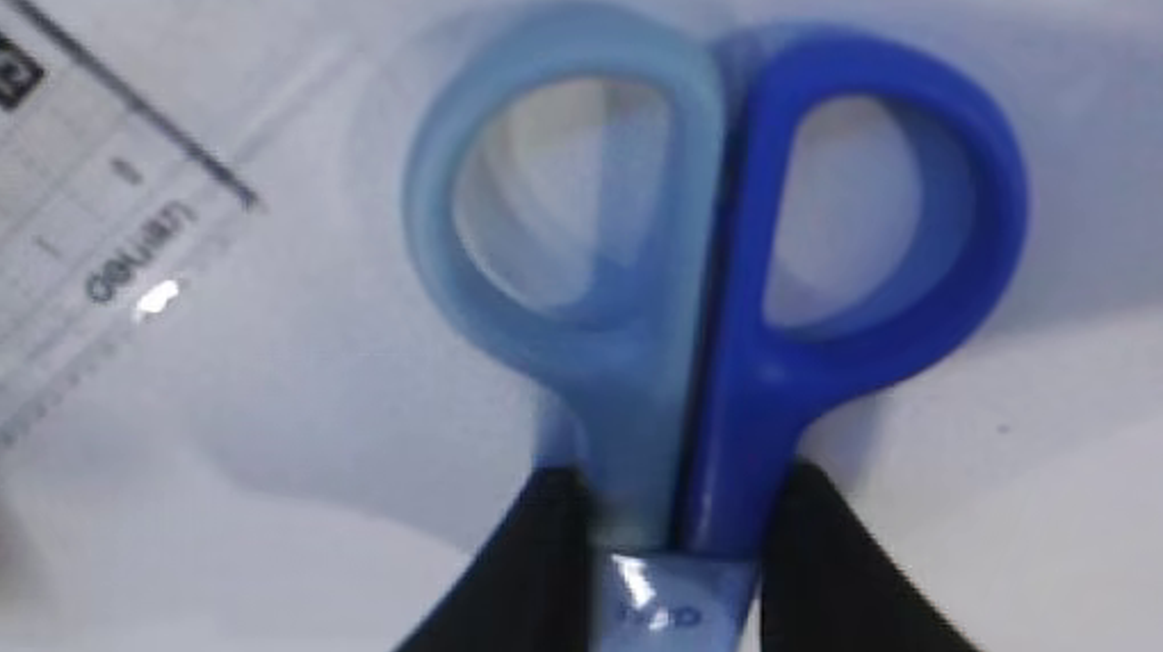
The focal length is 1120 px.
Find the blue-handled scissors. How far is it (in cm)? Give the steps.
Location: (682, 473)
Edges: (503, 35), (866, 391)
Apparent size = sqrt((866 - 503)**2 + (391 - 35)**2) = 508 px
Real size ~ 4.6 cm
Depth = focal length * real size / apparent size = 1120 * 4.6 / 508 = 10.1 cm
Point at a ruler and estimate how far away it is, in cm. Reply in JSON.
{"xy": [85, 204], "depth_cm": 8.4}
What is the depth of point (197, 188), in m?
0.08
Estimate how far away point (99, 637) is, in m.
0.13
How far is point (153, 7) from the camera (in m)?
0.09
